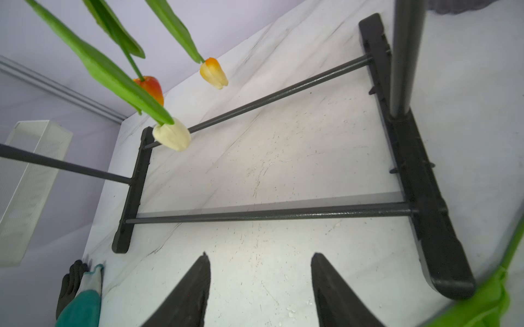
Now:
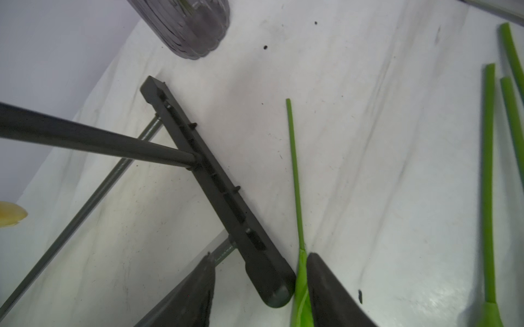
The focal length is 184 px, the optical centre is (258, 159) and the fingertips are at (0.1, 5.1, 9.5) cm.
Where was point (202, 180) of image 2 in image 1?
[403, 137]
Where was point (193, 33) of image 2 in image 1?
out of view
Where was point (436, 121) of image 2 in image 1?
out of view
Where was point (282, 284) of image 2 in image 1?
[469, 280]
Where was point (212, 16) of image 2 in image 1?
out of view
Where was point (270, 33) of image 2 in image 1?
out of view
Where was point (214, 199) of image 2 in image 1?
[406, 162]
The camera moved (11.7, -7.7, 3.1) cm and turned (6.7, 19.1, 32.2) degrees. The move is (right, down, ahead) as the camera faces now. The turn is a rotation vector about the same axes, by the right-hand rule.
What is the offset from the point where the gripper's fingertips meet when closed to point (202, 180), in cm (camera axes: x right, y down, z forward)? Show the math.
Same point in image 1: (403, 137)
Lens distortion: small
Corrected for the turn = (403, 137) rotated by (-6.7, -19.1, -32.2) degrees = (301, 114)
Disparity in x = 301 - 202 = 99 px
Pixels from centre = 301 - 258 = 43 px
Depth = (focal length * move right - pixels from centre * move ahead) / disparity = (184 * 11.7 - 43 * 3.1) / 99 = (2152.8 - 133.3) / 99 = 2019.5 / 99 = 20.4 cm
Right of the camera = (x - centre x) * depth / focal length = (202 - 258) * 20.4 / 184 = -6.2 cm
Down from the camera = (y - centre y) * depth / focal length = (180 - 159) * 20.4 / 184 = 2.3 cm
Offset = (right, down, depth) - fingertips = (-6.2, 2.3, 20.4) - (0.1, 5.1, 9.5) = (-6.3, -2.8, 10.9) cm
Between the fingers? no
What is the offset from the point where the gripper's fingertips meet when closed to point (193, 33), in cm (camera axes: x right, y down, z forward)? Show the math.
Same point in image 1: out of view, so can't triangulate
Depth ≈ 22.8 cm
Right of the camera ≈ -8.1 cm
Down from the camera ≈ -14.7 cm
Offset = (right, down, depth) - fingertips = (-8.1, -14.7, 22.8) - (0.1, 5.1, 9.5) = (-8.2, -19.8, 13.3) cm
Between the fingers? no
